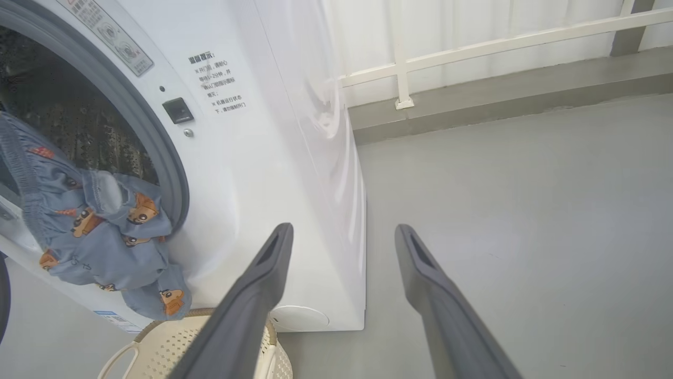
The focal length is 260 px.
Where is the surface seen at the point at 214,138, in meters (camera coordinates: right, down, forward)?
(-0.123, -0.072, 0.258)

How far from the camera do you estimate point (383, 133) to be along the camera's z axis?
3.496 feet

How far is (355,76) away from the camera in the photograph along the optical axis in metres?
1.077

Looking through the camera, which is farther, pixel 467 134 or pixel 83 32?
pixel 467 134

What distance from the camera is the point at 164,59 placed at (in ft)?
0.709

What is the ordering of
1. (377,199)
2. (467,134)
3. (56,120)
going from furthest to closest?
(467,134), (377,199), (56,120)

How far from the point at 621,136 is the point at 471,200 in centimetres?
51.7

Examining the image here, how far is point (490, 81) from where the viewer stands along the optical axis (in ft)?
3.521

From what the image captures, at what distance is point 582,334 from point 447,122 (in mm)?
812

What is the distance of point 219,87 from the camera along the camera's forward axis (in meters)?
0.210

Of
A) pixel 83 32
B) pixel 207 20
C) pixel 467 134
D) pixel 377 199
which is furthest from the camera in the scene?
pixel 467 134

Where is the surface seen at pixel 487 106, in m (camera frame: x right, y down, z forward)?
(0.559, -0.382, 0.940)

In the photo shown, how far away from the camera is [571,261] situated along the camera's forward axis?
19.34 inches

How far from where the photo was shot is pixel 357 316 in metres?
0.451

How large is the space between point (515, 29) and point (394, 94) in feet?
1.619

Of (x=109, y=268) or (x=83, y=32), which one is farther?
(x=109, y=268)

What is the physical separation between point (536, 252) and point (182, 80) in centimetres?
66.1

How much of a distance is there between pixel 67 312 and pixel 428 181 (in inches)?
47.95

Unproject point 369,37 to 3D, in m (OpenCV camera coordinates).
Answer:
(0.133, -0.681, 1.007)

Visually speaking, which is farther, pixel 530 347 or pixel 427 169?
pixel 427 169

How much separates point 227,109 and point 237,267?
0.771 feet

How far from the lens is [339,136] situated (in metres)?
0.509

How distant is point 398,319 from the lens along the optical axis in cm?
50.0
